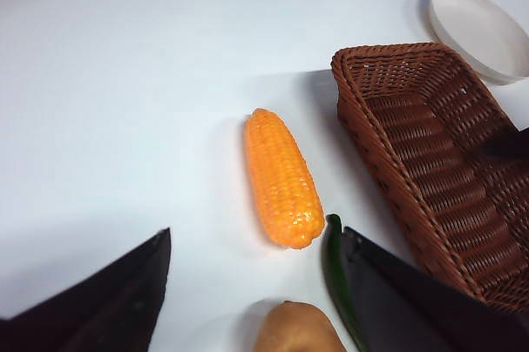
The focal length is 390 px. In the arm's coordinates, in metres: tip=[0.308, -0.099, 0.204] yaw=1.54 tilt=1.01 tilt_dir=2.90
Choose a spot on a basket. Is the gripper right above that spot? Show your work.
Basket: at (434, 179)
Spot straight below the gripper: (175, 346)
Offset right in the image ≈ 0.245 m
Offset up in the image ≈ 0.170 m
Image right, in the arm's axes = (cos(yaw), sin(yaw)) = (cos(1.54), sin(1.54)) = (0.031, 1.000)
Image up, in the arm's axes = (-sin(yaw), cos(yaw)) = (-1.000, 0.031)
Move = offset right × image right + offset up × image up = 0.245 × (0.031, 1.000) + 0.170 × (-1.000, 0.031) = (-0.162, 0.250) m
New position = tip + move = (0.308, -0.099) + (-0.162, 0.250) = (0.146, 0.151) m
Distance to move = √((-0.162)² + 0.250²) = 0.298 m
Lined up (within 0.02 m)? 0.298 ≥ 0.02, so no
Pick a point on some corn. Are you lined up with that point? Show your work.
Corn: at (281, 179)
Spot straight below the gripper: (175, 346)
Offset right in the image ≈ 0.062 m
Offset up in the image ≈ 0.118 m
Image right, in the arm's axes = (cos(yaw), sin(yaw)) = (cos(1.54), sin(1.54)) = (0.031, 1.000)
Image up, in the arm's axes = (-sin(yaw), cos(yaw)) = (-1.000, 0.031)
Move = offset right × image right + offset up × image up = 0.062 × (0.031, 1.000) + 0.118 × (-1.000, 0.031) = (-0.116, 0.066) m
New position = tip + move = (0.308, -0.099) + (-0.116, 0.066) = (0.192, -0.033) m
Distance to move = √((-0.116)² + 0.066²) = 0.133 m
Lined up (within 0.02 m)? 0.133 ≥ 0.02, so no
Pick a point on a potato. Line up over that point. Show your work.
Potato: at (303, 340)
Spot straight below the gripper: (175, 346)
Offset right in the image ≈ 0.068 m
Offset up in the image ≈ -0.004 m
Image right, in the arm's axes = (cos(yaw), sin(yaw)) = (cos(1.54), sin(1.54)) = (0.031, 1.000)
Image up, in the arm's axes = (-sin(yaw), cos(yaw)) = (-1.000, 0.031)
Move = offset right × image right + offset up × image up = 0.068 × (0.031, 1.000) + (-0.004) × (-1.000, 0.031) = (0.006, 0.068) m
New position = tip + move = (0.308, -0.099) + (0.006, 0.068) = (0.314, -0.031) m
Distance to move = √(0.006² + 0.068²) = 0.068 m
Lined up before the move (within 0.02 m)? 0.068 ≥ 0.02, so no
